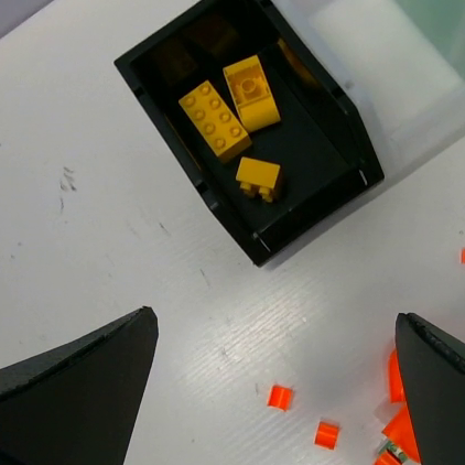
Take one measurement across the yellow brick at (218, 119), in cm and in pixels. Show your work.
Actual size ~ 3.0 cm
Opposite edges: (201, 132), (230, 111)
Size in pixels = sqrt((230 - 201)**2 + (132 - 111)**2) = 36 px
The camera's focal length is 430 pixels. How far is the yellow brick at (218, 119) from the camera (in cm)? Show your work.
Distance from the camera = focal length * actual size / size in pixels = 430 * 3.0 / 36 = 35.8 cm
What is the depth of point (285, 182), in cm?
36.6
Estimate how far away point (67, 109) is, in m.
0.405
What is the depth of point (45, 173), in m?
0.398
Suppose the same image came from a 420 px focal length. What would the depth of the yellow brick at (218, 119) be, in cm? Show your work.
Distance from the camera = focal length * actual size / size in pixels = 420 * 3.0 / 36 = 35.0 cm
